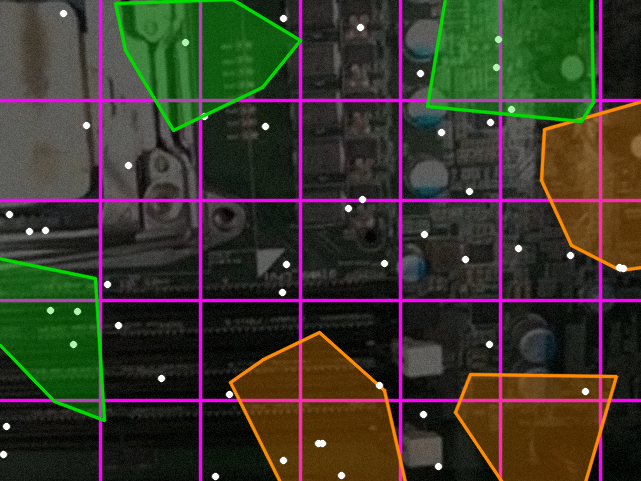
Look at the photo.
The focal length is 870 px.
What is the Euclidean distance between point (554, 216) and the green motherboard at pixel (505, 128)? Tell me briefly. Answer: Best guess: 0.023 m.
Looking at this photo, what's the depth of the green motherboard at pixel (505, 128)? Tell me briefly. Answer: Roughly 0.196 m.
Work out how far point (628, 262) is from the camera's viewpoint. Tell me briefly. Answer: About 0.201 m from the camera.
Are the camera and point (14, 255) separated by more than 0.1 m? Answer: Yes
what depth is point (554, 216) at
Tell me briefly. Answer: 0.199 m or so.
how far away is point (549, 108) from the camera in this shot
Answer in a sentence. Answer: Its depth is about 0.194 m.
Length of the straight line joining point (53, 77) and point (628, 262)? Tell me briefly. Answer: roughly 0.134 m
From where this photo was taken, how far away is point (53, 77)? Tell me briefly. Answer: 0.185 m from the camera.
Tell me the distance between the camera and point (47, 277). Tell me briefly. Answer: 0.199 m from the camera.
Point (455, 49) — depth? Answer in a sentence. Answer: Point (455, 49) sits about 0.192 m away.
